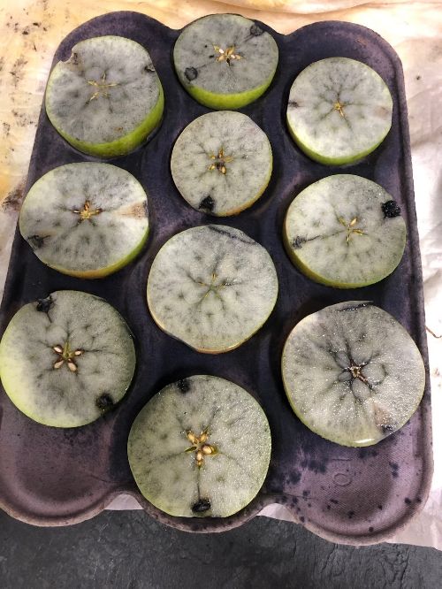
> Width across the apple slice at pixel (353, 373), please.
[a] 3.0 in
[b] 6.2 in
a
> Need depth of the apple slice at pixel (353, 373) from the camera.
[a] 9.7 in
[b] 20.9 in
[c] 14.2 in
c
